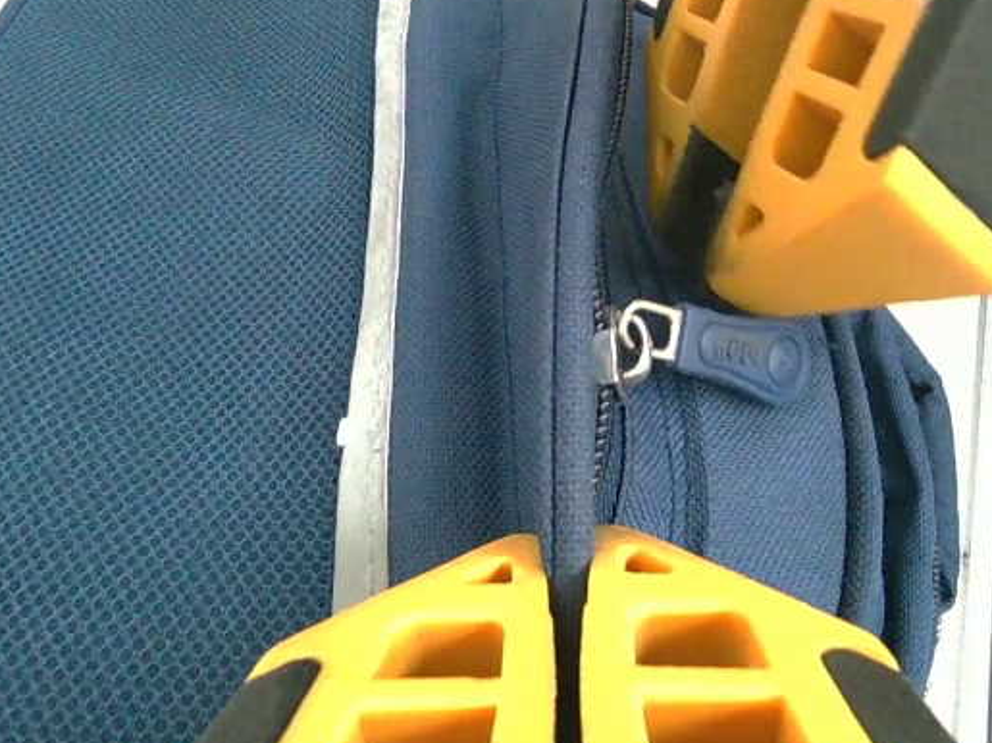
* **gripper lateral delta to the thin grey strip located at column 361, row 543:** Left: 3 cm
